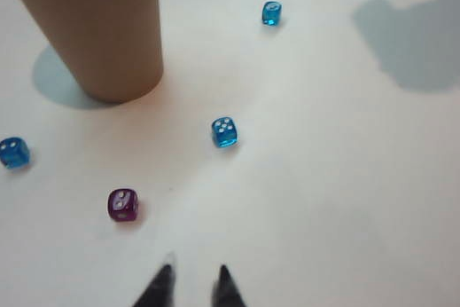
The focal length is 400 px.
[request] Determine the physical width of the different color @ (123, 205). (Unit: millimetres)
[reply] Probably around 14mm.
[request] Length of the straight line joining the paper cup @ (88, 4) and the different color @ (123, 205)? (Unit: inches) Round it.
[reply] Looks like 4in.
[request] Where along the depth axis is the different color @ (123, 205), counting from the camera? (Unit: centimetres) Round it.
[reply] That's 19cm.
